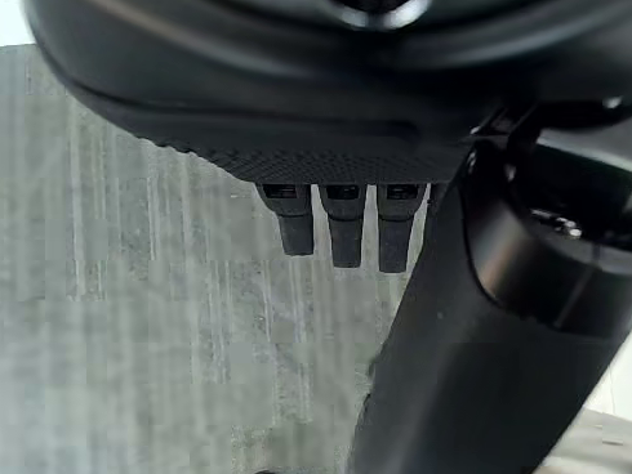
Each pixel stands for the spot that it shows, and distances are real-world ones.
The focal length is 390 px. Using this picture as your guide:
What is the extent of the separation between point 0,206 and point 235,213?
33.6cm

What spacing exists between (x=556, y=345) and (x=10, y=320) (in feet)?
2.40

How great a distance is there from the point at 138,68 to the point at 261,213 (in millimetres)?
556

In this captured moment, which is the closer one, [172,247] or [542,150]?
[542,150]

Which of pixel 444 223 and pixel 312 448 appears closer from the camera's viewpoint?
pixel 444 223

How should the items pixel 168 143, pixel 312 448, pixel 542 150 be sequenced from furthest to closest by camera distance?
1. pixel 312 448
2. pixel 168 143
3. pixel 542 150

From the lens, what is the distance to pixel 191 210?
618 mm

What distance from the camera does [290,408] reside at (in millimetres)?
567

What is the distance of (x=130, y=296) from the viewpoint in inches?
23.89

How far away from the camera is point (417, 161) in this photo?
0.235 ft

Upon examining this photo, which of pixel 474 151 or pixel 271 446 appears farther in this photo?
pixel 271 446

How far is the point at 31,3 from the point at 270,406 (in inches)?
23.04

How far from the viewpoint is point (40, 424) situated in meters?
0.59

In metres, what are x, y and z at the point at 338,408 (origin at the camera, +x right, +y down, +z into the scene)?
(0.034, 0.254, 0.562)

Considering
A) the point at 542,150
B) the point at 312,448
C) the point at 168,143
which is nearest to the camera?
the point at 542,150

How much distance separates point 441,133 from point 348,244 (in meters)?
0.12

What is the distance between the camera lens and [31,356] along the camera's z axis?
60.4cm

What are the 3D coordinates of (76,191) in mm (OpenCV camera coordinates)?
(-347, -66, 636)

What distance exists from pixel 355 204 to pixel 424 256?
0.240 ft

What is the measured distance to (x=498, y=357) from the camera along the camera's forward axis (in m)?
0.06

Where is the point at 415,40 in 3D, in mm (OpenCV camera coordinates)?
(13, -24, 48)

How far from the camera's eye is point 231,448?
56.6cm

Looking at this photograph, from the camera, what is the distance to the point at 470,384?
65 millimetres
